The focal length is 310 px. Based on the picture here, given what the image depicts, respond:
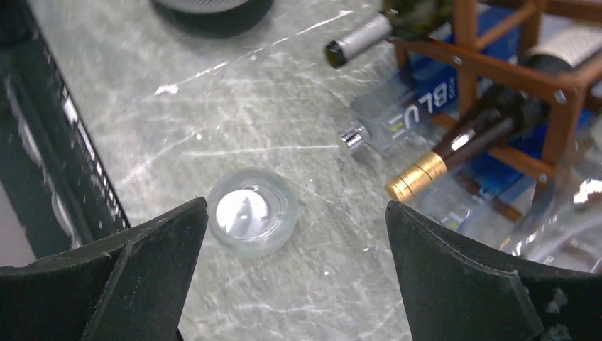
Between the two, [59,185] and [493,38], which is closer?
[493,38]

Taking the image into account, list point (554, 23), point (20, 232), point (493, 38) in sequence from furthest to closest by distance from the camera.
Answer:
point (20, 232) > point (554, 23) > point (493, 38)

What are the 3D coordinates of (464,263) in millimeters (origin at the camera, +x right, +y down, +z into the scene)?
(39, 23, 75)

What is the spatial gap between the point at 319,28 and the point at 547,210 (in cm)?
38.6

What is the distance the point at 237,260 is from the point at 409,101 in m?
0.309

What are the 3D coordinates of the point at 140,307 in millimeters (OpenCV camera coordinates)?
(-50, 42, 92)

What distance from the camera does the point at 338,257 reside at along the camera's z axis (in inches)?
17.49

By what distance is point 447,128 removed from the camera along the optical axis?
1.347 ft

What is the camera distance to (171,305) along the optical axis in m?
0.112

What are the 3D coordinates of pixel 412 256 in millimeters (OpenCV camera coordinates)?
(39, 32, 112)

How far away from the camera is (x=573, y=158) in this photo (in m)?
0.257

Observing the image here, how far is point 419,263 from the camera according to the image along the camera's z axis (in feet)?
0.344

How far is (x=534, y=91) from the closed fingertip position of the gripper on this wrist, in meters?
0.260

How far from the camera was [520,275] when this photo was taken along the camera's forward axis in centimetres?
5.9

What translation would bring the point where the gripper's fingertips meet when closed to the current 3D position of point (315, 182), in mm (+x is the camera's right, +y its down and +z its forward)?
(19, 2, 303)

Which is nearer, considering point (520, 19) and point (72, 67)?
point (520, 19)

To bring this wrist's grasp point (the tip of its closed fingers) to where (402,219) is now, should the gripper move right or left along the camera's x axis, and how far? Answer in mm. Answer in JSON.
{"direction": "right", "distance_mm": 44}

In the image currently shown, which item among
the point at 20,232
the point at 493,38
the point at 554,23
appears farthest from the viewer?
the point at 20,232

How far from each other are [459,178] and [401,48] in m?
0.218

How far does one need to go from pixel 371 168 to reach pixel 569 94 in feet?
0.825

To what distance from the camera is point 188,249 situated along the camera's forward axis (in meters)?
0.128

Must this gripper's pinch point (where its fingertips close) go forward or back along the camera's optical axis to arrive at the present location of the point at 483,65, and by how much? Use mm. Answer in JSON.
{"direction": "forward", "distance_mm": 154}

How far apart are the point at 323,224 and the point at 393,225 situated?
12.41 inches

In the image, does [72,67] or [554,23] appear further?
[72,67]

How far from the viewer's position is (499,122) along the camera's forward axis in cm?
32.5

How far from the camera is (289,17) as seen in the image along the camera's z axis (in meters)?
0.476

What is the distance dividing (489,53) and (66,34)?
562mm
